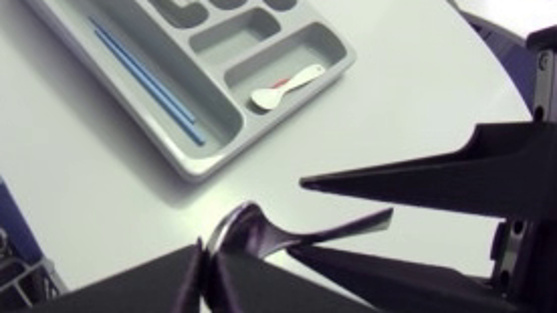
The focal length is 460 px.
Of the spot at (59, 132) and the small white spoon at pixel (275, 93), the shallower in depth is the spot at (59, 132).
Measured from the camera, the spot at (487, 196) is 128 millimeters away.
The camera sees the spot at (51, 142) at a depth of 365 millimeters.
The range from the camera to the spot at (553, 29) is 145 millimeters.
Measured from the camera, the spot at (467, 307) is 142 millimeters away.
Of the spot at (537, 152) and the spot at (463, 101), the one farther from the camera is the spot at (463, 101).
